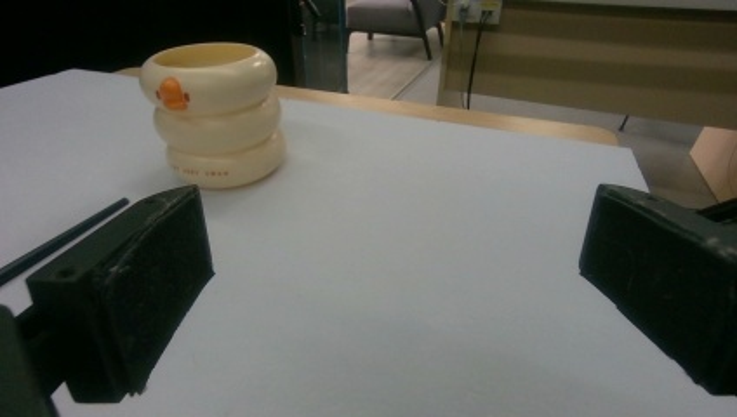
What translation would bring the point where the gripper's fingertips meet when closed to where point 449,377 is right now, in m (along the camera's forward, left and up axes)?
(0.068, -0.030, -0.075)

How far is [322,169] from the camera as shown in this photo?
13.73 inches

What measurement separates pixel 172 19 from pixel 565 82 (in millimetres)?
1492

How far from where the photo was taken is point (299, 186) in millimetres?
324

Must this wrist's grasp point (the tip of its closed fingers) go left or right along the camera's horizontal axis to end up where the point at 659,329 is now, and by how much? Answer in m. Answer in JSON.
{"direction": "right", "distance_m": 0.046}

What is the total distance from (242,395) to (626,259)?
0.546 ft

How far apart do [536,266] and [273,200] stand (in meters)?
0.20

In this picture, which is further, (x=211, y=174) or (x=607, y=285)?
(x=211, y=174)

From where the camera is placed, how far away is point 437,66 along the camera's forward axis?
10.290ft

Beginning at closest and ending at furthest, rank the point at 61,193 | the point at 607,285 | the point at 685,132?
the point at 607,285 < the point at 61,193 < the point at 685,132

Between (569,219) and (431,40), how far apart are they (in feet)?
12.72

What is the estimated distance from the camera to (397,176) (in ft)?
1.10

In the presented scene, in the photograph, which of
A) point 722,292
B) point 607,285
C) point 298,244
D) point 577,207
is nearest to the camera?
point 722,292

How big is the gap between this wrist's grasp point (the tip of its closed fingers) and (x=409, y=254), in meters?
0.14

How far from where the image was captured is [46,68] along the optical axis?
1184 millimetres

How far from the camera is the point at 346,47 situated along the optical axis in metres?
2.14

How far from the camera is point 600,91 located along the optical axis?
4.522ft

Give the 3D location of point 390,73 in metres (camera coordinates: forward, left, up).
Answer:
(2.974, -0.176, 1.059)

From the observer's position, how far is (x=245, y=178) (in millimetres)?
313

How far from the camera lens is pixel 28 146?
1.272 ft

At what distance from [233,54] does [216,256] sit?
18.3 centimetres

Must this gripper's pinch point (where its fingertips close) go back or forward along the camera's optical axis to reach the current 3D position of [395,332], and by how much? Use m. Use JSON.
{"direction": "forward", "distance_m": 0.089}

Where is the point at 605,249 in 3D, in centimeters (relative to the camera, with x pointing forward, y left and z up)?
(8.1, -5.1, -0.9)

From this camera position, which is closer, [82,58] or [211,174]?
[211,174]

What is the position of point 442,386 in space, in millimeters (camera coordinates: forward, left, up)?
(176, -35, -84)

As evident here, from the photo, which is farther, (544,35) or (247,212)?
(544,35)

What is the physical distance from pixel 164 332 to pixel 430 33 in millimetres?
4149
